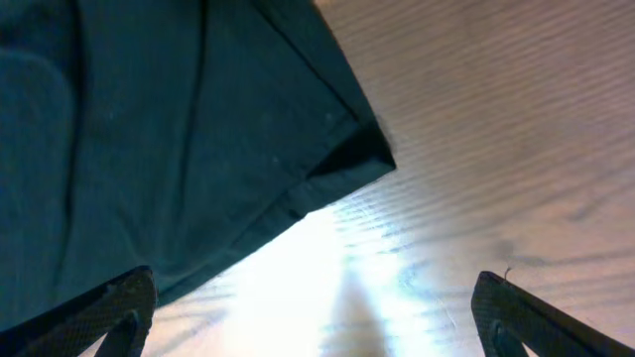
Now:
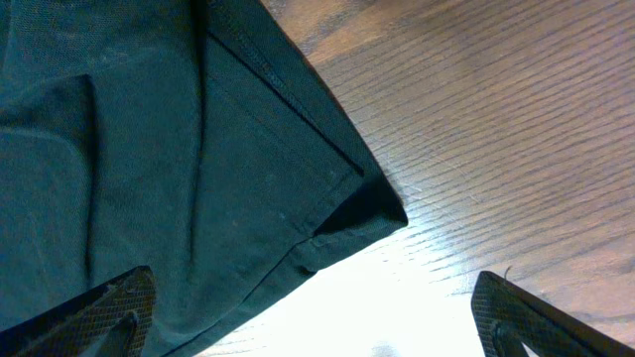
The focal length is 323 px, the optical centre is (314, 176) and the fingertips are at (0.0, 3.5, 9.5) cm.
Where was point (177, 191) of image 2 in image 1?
[170, 128]
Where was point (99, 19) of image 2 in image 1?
out of view
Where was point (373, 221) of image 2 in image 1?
[365, 163]
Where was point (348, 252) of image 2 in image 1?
[338, 195]
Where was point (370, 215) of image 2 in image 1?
[362, 158]
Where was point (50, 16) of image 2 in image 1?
out of view
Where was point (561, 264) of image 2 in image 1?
[524, 212]
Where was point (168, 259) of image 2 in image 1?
[157, 199]
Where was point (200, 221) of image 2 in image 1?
[193, 161]
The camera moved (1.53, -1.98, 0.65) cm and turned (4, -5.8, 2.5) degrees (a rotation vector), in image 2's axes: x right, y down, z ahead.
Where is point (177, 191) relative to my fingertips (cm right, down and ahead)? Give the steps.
In image 1: (170, 128)
Lens distortion: small
Corrected for the turn = (170, 128) rotated by (-4, 5.8, -2.5) degrees = (207, 158)
Disparity in y = 158 - 191 = -33 px
Pixels from centre = 158 - 176 = -18 px
Depth = (focal length · move down - pixels from centre · move ahead) / disparity = (323 · (-1.98) - (-18) · 0.65) / (-33) = (-639.54 - (-11.7)) / (-33) = -627.84 / (-33) = 19.0 cm
Right of the camera = (x - centre x) · depth / focal length = (177 - 314) · 19.0 / 323 = -8.1 cm
Down from the camera = (y - centre y) · depth / focal length = (191 - 176) · 19.0 / 323 = 0.9 cm
Offset = (right, down, depth) - fingertips = (-8.1, 0.9, 19.0) - (0.0, 3.5, 9.5) = (-8.1, -2.6, 9.5) cm
Is that point where the fingertips would close? no
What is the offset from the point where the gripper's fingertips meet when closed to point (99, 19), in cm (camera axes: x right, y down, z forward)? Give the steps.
In image 1: out of view, so can't triangulate
Depth ≈ 15.1 cm
Right of the camera ≈ -10.2 cm
Down from the camera ≈ -7.5 cm
Offset = (right, down, depth) - fingertips = (-10.2, -7.5, 15.1) - (0.0, 3.5, 9.5) = (-10.2, -11.0, 5.6) cm
Is that point where the fingertips would close? no
